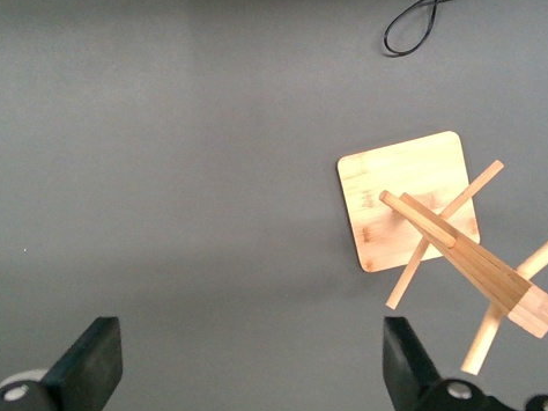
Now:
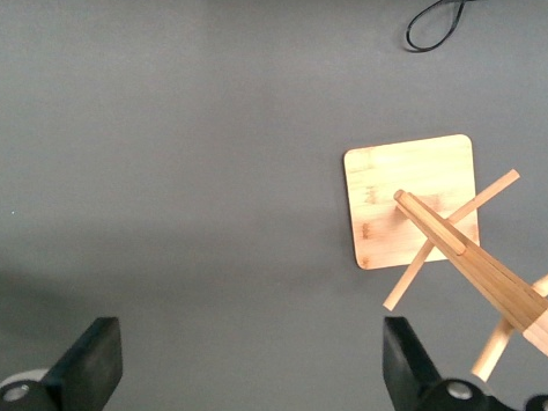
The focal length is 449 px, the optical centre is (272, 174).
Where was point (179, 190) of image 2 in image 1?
[181, 212]
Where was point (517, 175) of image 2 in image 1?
[501, 165]
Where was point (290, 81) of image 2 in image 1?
[278, 97]
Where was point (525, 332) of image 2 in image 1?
[510, 314]
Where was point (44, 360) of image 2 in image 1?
hidden
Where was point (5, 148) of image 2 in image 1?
[11, 189]
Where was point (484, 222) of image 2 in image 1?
[482, 215]
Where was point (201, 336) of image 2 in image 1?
[217, 353]
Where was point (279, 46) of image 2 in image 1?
[263, 65]
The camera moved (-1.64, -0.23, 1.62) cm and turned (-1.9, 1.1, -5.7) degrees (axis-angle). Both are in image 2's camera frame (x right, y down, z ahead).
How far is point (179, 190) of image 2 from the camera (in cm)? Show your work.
Match in image 1: (181, 212)
Lens distortion: small
Corrected for the turn = (181, 212) rotated by (1.9, -1.1, 5.7) degrees = (170, 188)
Disparity in x = 170 - 179 = -9 px, too small to triangulate
Depth ≈ 59.5 cm
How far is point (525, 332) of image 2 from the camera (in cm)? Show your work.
Match in image 1: (510, 314)
Lens distortion: small
Corrected for the turn = (510, 314) rotated by (1.9, -1.1, 5.7) degrees = (483, 319)
Disparity in x = 483 - 525 = -42 px
Pixels from centre = 483 - 272 = 211 px
Depth = (focal length · move right - pixels from centre · move ahead) / disparity = (449 · (-1.64) - 211 · 1.62) / (-42) = (-736.36 - 341.82) / (-42) = -1078.18 / (-42) = 25.7 cm
